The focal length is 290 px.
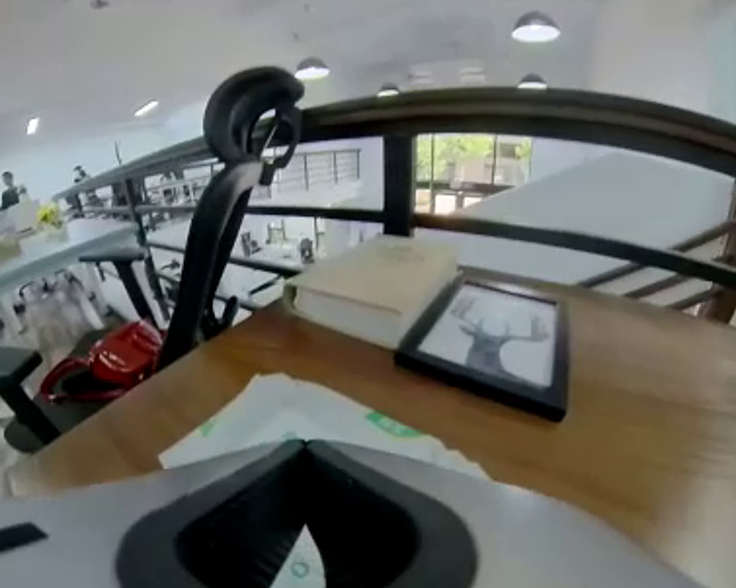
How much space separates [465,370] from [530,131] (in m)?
0.40

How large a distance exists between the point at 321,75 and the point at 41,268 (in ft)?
14.28

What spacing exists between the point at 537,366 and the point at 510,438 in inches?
3.25

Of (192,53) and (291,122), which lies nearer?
(291,122)

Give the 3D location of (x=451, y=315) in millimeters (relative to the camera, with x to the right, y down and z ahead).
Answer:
(94, 24, 331)

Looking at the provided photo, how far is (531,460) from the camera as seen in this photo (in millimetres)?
185

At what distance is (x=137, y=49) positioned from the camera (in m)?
2.85

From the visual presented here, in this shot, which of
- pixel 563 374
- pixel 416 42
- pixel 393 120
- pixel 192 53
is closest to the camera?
pixel 563 374

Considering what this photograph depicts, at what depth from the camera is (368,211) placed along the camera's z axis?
0.63 m

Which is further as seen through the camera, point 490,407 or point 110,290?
point 110,290

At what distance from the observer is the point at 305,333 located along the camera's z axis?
1.035 ft

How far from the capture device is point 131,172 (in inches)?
39.80

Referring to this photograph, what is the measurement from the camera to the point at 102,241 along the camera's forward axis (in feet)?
2.75

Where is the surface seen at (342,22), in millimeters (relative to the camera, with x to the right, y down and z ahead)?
(-228, -4546, 3910)

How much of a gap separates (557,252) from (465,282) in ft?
4.95

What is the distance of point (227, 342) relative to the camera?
289mm

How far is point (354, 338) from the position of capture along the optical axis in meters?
0.31
